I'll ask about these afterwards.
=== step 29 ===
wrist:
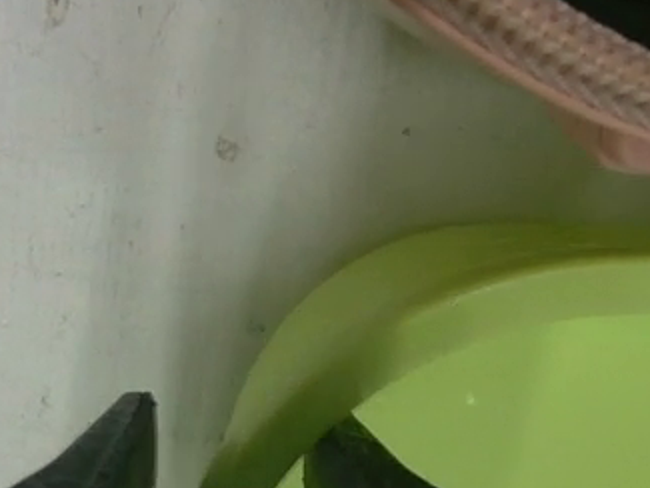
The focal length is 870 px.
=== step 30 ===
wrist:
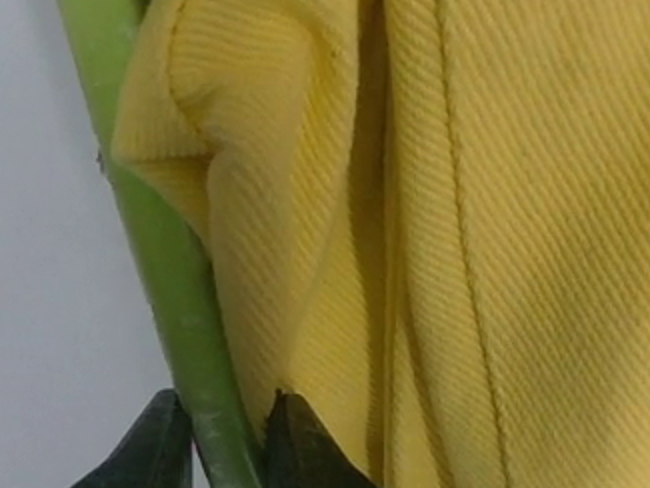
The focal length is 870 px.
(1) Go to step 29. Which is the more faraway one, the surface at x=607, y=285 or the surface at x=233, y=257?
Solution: surface at x=233, y=257
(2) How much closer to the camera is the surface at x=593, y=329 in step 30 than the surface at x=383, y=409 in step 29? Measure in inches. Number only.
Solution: 2
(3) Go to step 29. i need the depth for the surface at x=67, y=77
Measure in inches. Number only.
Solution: 7
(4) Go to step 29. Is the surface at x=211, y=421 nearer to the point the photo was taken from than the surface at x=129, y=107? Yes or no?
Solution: No
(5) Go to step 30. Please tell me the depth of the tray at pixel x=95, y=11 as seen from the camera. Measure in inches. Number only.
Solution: 5
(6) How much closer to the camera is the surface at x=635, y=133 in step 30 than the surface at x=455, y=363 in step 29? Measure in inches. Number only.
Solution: 2
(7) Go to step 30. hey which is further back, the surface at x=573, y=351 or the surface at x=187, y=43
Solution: surface at x=573, y=351
